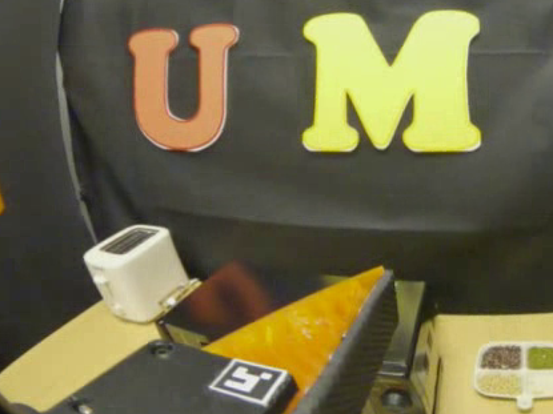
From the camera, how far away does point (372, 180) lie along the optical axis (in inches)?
31.91

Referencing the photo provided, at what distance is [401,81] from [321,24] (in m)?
0.204

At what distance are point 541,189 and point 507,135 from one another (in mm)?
137

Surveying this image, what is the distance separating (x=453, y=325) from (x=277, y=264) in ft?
1.220

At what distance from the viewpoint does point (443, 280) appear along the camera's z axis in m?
0.827

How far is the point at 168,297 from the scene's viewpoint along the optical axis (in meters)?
0.904

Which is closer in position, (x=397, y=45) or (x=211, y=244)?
(x=397, y=45)

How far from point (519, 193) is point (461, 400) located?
0.445 metres

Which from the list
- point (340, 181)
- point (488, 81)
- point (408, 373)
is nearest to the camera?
point (408, 373)

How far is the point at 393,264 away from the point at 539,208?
1.050 ft

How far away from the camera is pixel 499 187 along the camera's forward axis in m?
0.709

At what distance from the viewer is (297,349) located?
0.115 m

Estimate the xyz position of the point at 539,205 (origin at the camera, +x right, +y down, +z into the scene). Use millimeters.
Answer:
(477, 12, 687)

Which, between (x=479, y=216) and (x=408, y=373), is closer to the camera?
(x=408, y=373)

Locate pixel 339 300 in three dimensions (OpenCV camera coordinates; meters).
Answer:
(0.019, 0.036, 0.144)

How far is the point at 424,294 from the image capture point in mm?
580

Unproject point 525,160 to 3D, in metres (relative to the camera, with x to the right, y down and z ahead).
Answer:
(0.444, -0.087, 0.670)

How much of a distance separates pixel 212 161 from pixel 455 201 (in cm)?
51.0

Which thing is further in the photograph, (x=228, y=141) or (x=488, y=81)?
(x=228, y=141)

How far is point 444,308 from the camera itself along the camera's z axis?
85.2 centimetres

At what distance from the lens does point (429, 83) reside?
2.323ft

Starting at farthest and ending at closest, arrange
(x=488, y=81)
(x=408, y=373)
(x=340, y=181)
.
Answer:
(x=340, y=181), (x=488, y=81), (x=408, y=373)

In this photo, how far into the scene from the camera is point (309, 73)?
78.9 cm
